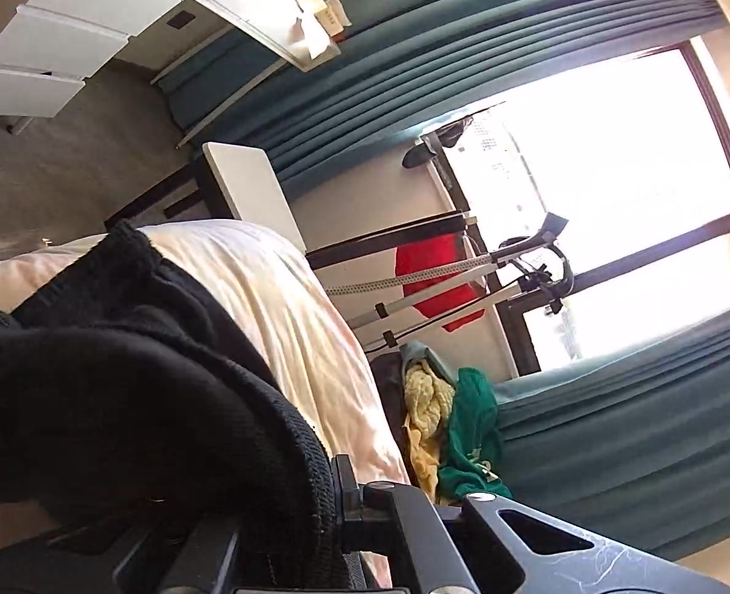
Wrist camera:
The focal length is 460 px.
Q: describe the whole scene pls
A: The camera is tilted in a bedroom, with dark gripper parts along the bottom edge and black fabric at the lower left over a pale bed. Beyond the bed there's a pile of yellow and green clothes, something red against the wall, and a bright window with teal curtains. White drawers and part of a white table show at the top left.
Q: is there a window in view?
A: Yes, on the right side.
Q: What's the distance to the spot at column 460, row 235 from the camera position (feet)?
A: 4.8 ft
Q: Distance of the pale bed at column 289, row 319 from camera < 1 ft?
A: No
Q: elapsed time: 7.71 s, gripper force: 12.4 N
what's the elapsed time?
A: 7.71 s
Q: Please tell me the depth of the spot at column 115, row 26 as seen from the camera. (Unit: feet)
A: 2.7 ft
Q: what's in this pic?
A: A tilted view of a bedroom, with a black garment close to the gripper, a pale bed, a bright window and teal curtains.
